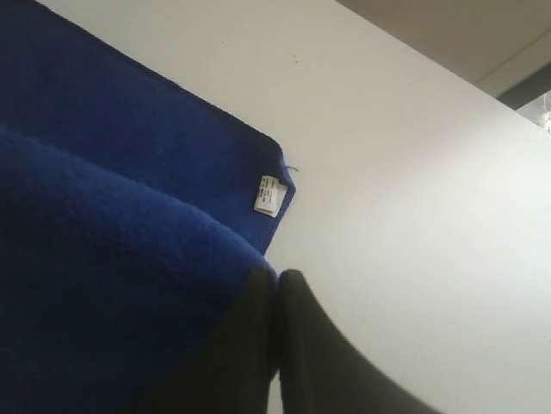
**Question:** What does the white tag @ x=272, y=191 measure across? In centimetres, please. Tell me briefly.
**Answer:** In reality, the white tag @ x=272, y=191 is 1.9 cm wide.

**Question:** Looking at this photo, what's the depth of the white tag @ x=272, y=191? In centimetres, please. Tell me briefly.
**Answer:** In camera coordinates, the white tag @ x=272, y=191 has a depth of 31.0 cm.

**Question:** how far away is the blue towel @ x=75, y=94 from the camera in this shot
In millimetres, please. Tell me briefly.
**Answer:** The estimated depth of the blue towel @ x=75, y=94 from the camera is 279 mm.

